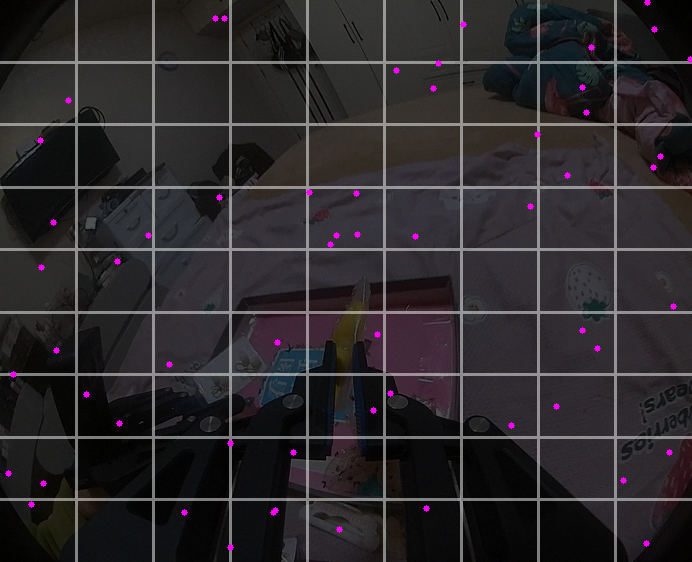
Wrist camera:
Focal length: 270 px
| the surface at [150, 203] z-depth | 1144 mm |
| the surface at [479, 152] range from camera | 511 mm |
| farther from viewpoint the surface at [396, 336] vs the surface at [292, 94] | the surface at [292, 94] |
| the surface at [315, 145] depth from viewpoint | 1110 mm |
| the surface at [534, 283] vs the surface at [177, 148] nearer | the surface at [534, 283] |
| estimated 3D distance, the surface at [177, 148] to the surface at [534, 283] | 2335 mm |
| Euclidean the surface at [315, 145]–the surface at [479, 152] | 819 mm |
